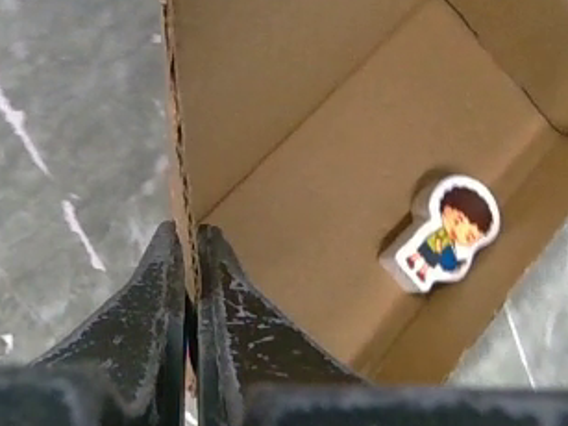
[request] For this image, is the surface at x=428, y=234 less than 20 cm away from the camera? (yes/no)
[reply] No.
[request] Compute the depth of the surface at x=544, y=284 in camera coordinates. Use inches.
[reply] About 12.6 in.
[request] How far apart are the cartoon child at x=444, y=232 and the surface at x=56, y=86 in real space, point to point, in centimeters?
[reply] The distance is about 16.4 cm.
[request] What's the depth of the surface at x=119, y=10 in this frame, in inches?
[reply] That's 11.7 in.
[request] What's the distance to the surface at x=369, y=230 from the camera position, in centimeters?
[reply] The camera is 30.2 cm from the surface at x=369, y=230.
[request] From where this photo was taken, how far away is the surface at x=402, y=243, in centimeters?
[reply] Around 29.2 cm.
